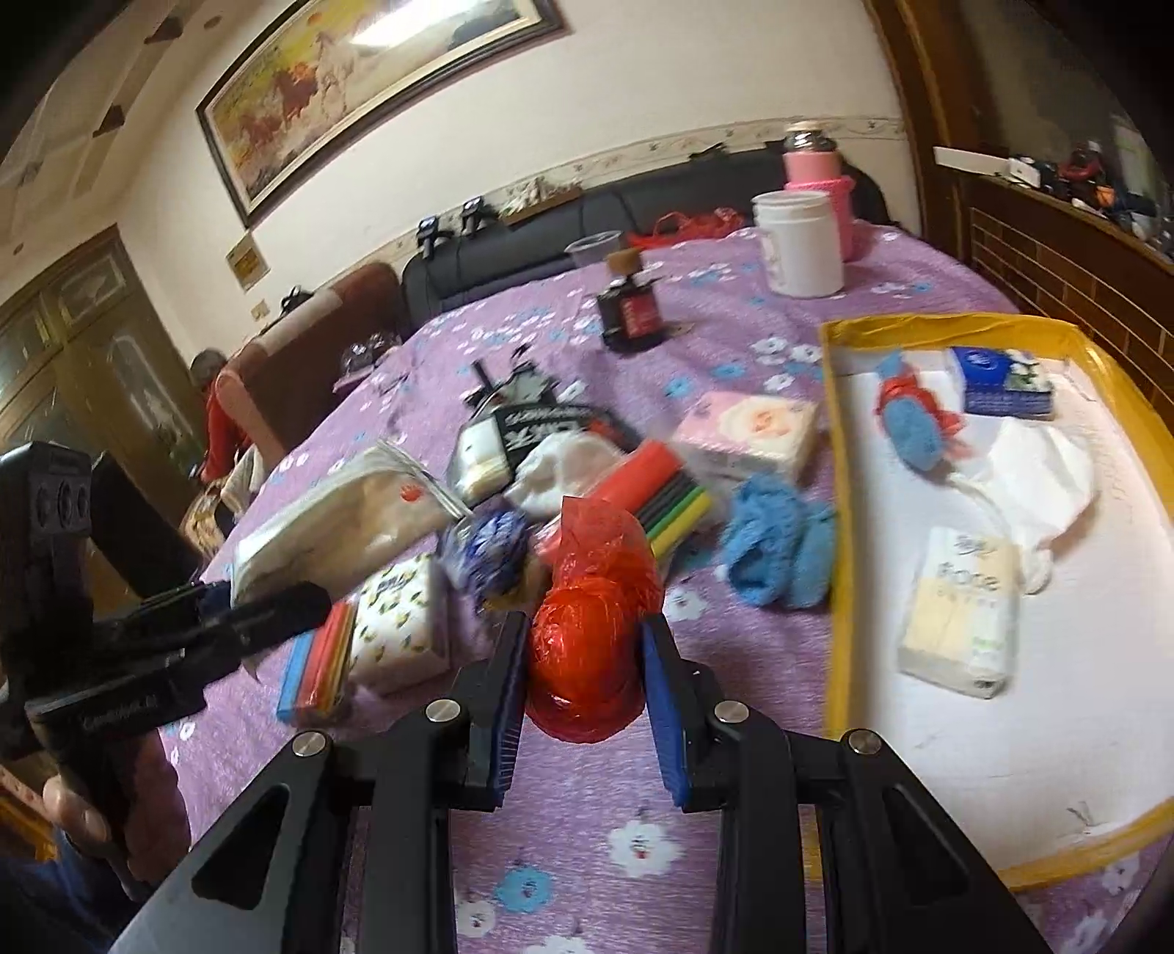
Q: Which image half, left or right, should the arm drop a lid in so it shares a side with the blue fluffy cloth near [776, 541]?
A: Right.
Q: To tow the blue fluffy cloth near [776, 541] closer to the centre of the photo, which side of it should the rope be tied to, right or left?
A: Left.
